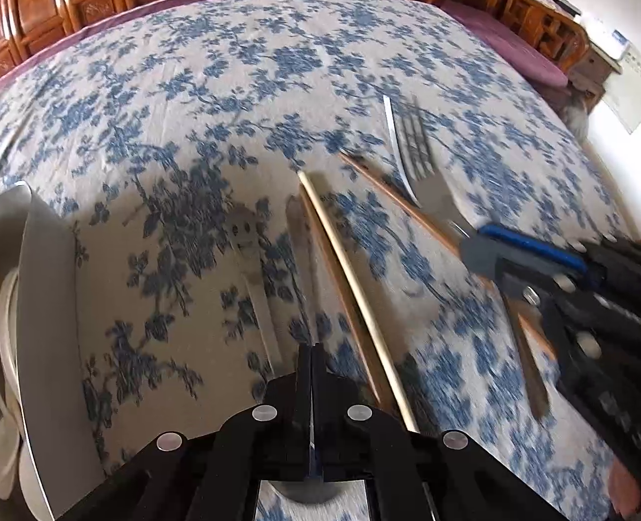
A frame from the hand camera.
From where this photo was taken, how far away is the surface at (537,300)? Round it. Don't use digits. nine centimetres
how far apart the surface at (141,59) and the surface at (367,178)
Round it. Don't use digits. thirty centimetres
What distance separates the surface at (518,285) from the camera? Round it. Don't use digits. nine centimetres
